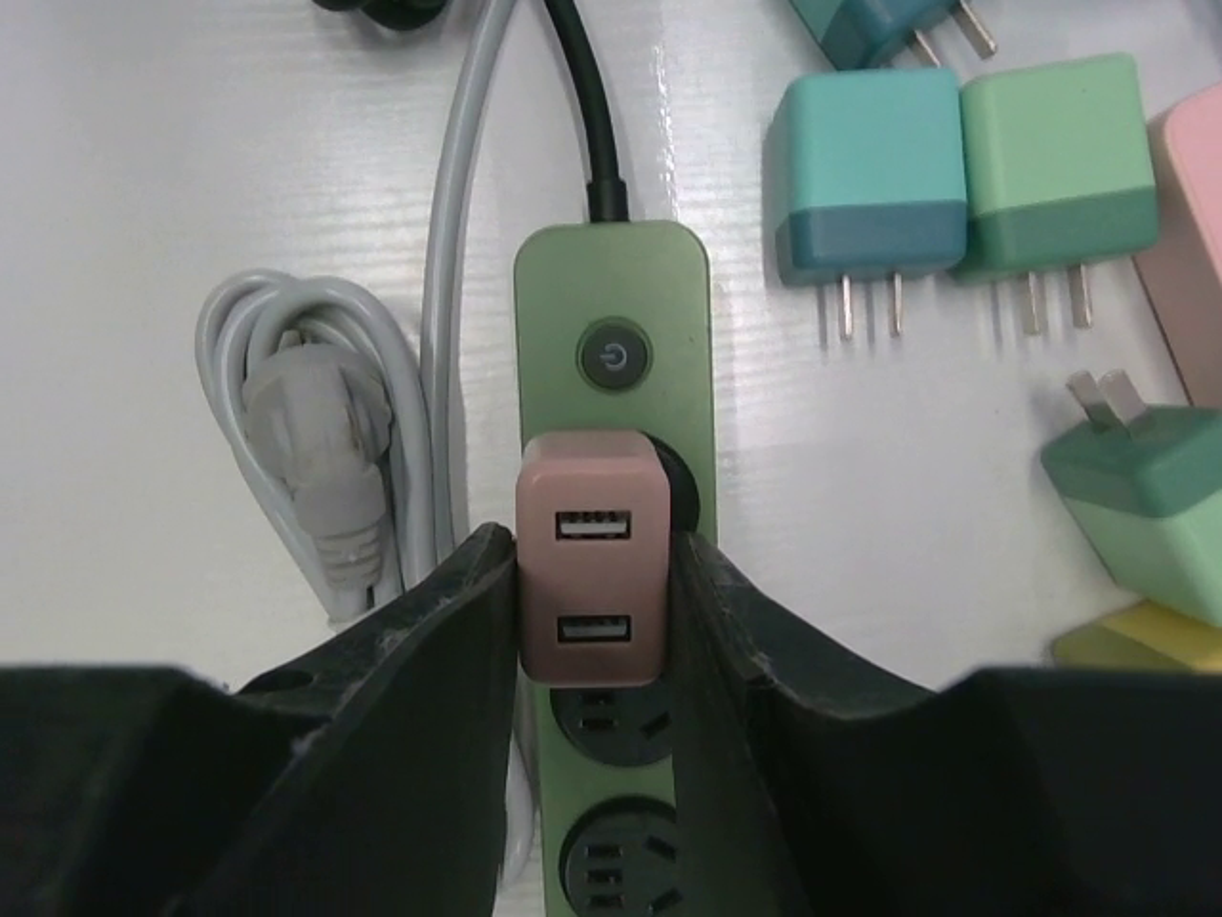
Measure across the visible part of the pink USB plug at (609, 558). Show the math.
Actual size ≈ 2.5 cm
Opposite edges: (518, 558), (667, 558)
Size in pixels = 667 − 518 = 149 px
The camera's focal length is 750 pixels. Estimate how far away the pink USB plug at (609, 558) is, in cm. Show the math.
Depth = focal length × actual size / size in pixels = 750 × 2.5 / 149 = 12.6 cm
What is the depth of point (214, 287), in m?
0.20
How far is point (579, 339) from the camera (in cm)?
17.2
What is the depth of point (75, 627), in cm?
21.0
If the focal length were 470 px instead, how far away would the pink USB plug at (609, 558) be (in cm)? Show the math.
Depth = focal length × actual size / size in pixels = 470 × 2.5 / 149 = 7.9 cm
